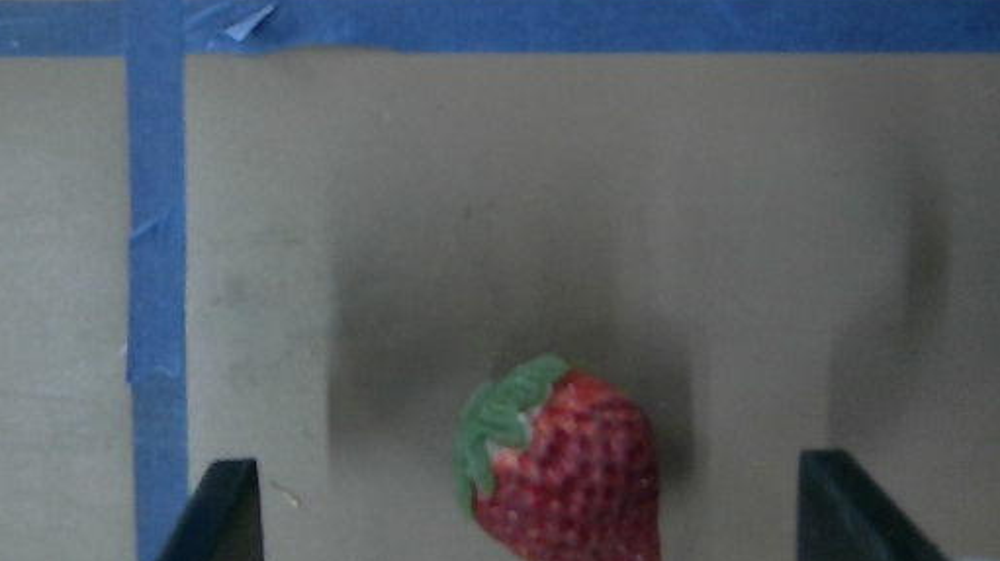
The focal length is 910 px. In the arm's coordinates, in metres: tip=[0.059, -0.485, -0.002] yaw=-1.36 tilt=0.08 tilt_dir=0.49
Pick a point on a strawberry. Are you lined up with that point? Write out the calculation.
Strawberry: pixel (558, 475)
Going straight down, the gripper lands at: (523, 478)
Gap right in the image ≈ 0.004 m
Gap up in the image ≈ 0.010 m
Image right, in the arm's axes = (cos(yaw), sin(yaw)) = (cos(-1.36), sin(-1.36)) = (0.209, -0.978)
Image up, in the arm's axes = (-sin(yaw), cos(yaw)) = (0.978, 0.209)
Move = gap right · image right + gap up · image up = 0.004 · (0.209, -0.978) + 0.010 · (0.978, 0.209) = (0.011, -0.002) m
New position = tip + move = (0.059, -0.485) + (0.011, -0.002) = (0.070, -0.487) m
Distance to move = √(0.011² + (-0.002)²) = 0.011 m
Lined up (within 0.02 m)? 0.011 < 0.02, so yes
